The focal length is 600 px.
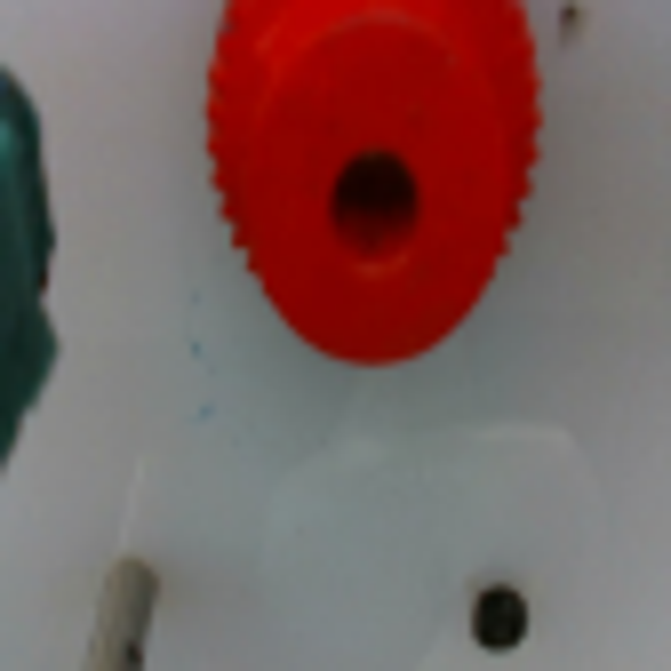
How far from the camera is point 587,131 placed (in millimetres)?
250

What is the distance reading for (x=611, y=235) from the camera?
0.262m

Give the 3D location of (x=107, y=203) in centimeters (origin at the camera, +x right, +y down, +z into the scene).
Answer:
(-11.0, -6.4, 27.1)

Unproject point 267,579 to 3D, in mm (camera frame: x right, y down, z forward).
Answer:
(-40, 138, 326)

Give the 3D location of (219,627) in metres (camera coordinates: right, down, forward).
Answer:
(-0.073, 0.178, 0.341)

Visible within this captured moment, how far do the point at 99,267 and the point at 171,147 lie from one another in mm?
70

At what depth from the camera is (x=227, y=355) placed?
28.8 centimetres

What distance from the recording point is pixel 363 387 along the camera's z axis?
287mm

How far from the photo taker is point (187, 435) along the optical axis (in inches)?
11.84

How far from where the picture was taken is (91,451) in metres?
0.309

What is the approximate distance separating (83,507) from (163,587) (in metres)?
0.068

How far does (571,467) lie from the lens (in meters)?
0.292

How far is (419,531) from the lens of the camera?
11.86 inches

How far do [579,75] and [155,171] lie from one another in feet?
0.649

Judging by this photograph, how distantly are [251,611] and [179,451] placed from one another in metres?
0.113

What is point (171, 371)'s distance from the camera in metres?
0.292

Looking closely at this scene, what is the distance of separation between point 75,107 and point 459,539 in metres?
0.289

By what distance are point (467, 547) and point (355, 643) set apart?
3.85 inches
